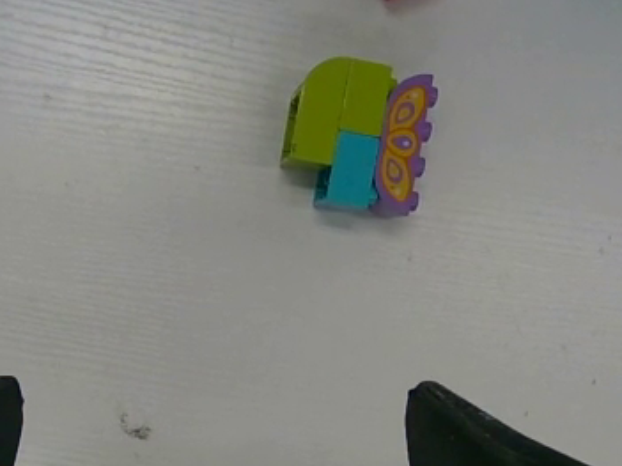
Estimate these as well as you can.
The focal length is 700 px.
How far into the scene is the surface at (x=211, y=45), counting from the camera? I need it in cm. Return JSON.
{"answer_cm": 33.2}
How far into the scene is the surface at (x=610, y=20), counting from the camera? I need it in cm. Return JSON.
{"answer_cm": 37.1}
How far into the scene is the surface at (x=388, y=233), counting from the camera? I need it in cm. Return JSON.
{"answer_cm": 34.6}
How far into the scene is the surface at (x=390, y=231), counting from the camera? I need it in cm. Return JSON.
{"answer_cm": 34.6}
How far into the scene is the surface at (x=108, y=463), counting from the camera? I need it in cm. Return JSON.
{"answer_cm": 31.6}
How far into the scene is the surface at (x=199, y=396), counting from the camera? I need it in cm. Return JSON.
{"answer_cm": 32.5}
